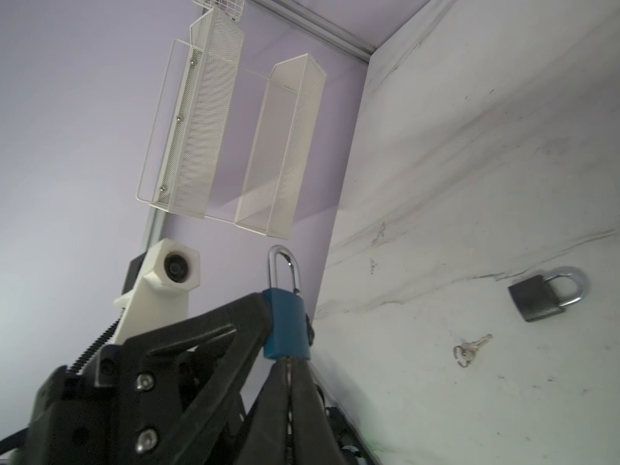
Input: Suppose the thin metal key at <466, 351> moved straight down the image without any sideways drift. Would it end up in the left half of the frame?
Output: No.
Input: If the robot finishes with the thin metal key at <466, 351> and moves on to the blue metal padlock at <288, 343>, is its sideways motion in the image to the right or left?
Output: Left.
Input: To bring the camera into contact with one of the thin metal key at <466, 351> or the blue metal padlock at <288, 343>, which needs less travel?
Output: The blue metal padlock.
